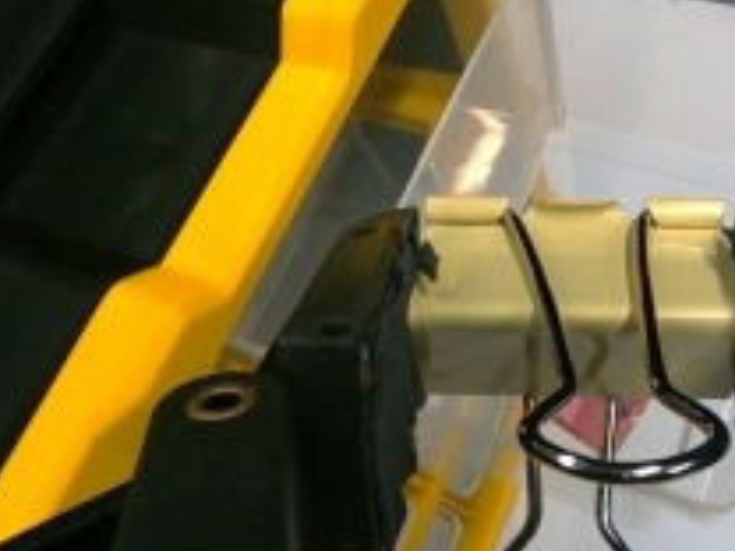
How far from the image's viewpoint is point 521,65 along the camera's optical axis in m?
0.200

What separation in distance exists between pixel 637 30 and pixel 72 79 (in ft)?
0.449

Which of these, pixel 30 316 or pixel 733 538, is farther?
pixel 733 538

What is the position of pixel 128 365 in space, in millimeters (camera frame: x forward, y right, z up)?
(139, -39, -15)

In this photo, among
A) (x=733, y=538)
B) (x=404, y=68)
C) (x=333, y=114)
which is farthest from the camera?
(x=733, y=538)

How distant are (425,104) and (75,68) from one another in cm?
11.7

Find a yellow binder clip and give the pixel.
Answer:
(570, 301)

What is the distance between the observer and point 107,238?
161mm

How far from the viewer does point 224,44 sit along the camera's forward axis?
0.567ft

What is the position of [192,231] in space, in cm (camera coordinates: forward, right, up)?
(15.5, -3.3, 0.9)

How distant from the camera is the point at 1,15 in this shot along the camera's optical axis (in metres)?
0.190

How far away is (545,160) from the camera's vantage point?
0.791 feet

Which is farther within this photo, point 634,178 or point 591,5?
point 634,178

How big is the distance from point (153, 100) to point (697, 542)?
0.337 m

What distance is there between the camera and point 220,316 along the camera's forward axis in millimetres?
149

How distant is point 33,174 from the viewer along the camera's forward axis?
17.5 centimetres

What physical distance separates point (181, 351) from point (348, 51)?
0.068m

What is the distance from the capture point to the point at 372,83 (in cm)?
27.2
